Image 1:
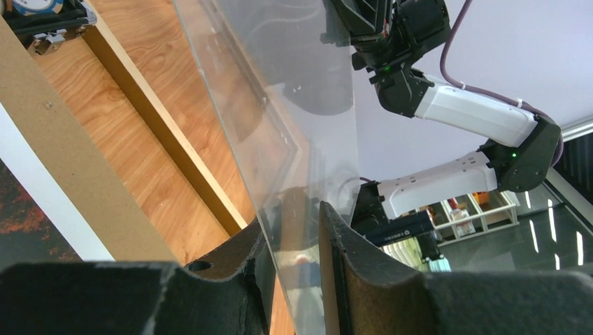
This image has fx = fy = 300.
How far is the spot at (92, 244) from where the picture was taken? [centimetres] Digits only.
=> 19.4
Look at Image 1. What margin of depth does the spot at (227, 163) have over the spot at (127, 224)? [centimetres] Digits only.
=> 20.6
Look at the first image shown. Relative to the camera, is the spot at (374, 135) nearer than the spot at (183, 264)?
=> no
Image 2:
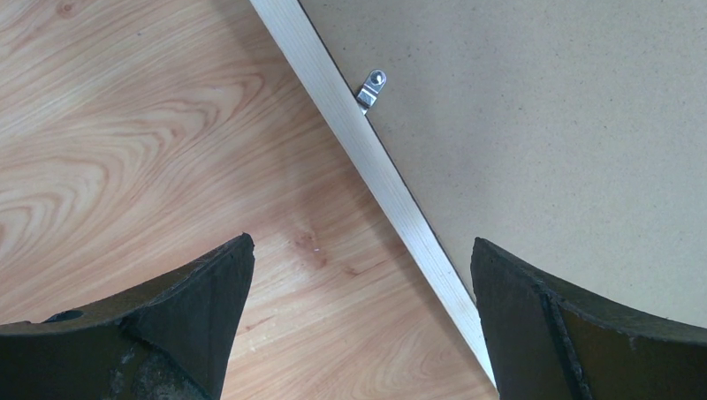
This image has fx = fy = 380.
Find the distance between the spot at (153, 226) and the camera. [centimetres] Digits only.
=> 22.4
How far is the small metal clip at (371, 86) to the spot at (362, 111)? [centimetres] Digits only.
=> 1.4
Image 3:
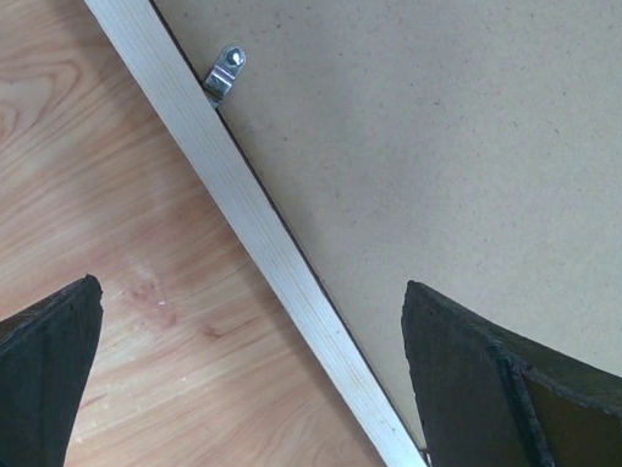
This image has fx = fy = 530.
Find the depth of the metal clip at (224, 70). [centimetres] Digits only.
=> 18.7
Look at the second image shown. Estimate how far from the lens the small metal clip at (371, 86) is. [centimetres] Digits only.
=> 20.7
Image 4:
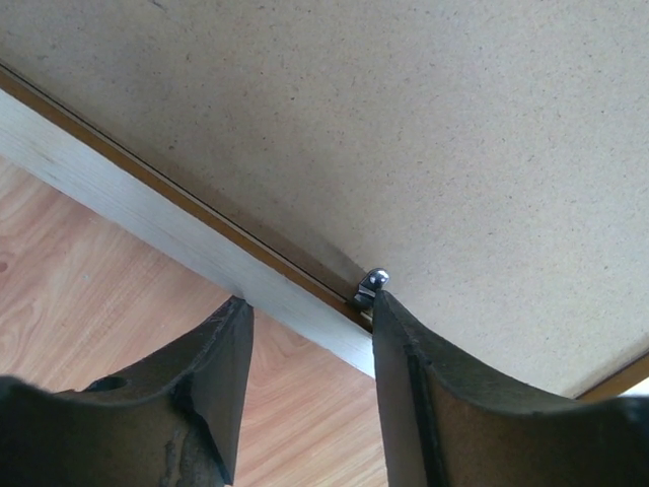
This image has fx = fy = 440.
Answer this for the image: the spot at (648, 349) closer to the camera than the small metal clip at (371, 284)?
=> no
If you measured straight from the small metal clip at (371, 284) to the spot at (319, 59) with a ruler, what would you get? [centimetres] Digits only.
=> 7.6
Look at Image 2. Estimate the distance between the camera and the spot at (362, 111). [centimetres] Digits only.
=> 20.9
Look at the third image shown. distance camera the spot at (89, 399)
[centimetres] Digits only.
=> 23.7
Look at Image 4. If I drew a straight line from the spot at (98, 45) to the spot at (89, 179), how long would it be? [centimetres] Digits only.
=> 3.4
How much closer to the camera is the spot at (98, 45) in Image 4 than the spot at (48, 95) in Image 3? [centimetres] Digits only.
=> 8.9
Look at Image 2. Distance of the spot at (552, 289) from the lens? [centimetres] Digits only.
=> 9.2
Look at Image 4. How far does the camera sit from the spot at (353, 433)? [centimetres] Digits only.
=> 20.6
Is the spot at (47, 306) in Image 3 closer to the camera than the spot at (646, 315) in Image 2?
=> no
